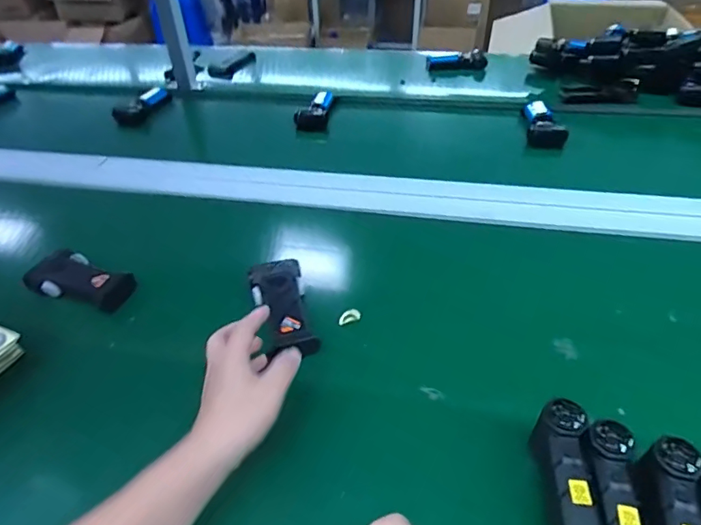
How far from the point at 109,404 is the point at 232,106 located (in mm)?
980

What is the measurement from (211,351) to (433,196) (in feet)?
2.327

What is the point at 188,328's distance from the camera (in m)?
0.695

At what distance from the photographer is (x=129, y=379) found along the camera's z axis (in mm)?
656

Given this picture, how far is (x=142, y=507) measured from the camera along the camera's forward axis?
1.190 feet

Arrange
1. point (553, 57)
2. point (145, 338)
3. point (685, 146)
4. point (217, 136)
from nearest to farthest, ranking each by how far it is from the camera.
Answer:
point (145, 338) → point (685, 146) → point (553, 57) → point (217, 136)

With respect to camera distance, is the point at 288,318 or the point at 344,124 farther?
the point at 344,124

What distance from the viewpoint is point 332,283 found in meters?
1.208

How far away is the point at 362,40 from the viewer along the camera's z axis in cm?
269.2

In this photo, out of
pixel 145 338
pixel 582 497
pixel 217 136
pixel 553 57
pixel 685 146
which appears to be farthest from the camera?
pixel 217 136

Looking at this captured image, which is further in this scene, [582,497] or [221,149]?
[221,149]

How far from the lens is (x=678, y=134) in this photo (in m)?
0.996

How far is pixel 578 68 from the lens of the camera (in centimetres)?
113.2

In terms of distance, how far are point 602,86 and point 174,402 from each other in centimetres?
109.2

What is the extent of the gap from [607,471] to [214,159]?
4.689 ft

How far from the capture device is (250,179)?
110.6 cm

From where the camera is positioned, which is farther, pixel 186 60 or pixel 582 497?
pixel 186 60

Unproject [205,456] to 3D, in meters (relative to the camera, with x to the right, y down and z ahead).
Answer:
(-0.122, 0.163, 0.395)

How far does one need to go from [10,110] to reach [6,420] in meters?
1.072

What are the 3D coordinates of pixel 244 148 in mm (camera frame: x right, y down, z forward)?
(-358, -386, 1597)

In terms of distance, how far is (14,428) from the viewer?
0.572 metres

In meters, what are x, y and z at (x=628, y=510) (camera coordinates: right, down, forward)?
(0.217, 0.195, 0.375)

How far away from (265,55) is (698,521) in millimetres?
1915
